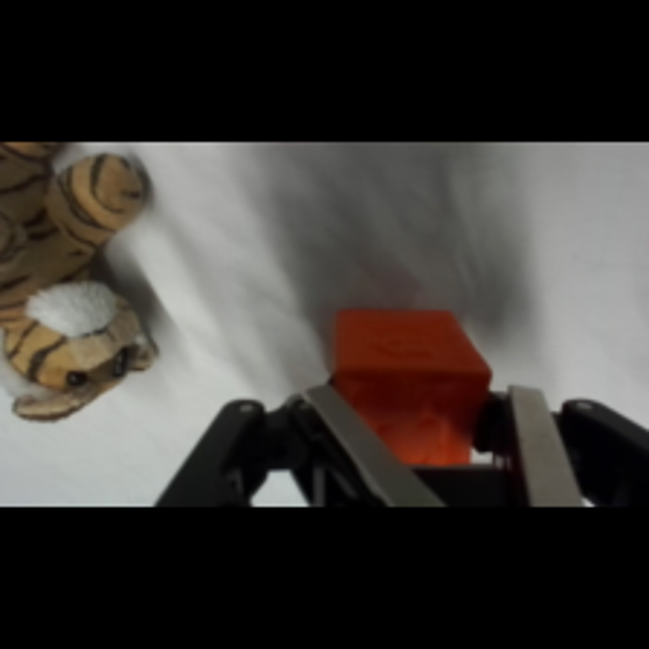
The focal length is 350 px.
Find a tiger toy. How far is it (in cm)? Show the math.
Position in the image: (68, 340)
Edges: (78, 166), (78, 409)
Size in the image = 409 − 166 = 243 px
Actual size ≈ 10.1 cm
Distance from the camera = focal length × actual size / size in the image = 350 × 10.1 / 243 = 14.5 cm
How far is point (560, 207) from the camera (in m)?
0.150
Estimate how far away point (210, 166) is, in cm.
15.6
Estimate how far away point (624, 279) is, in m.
0.160
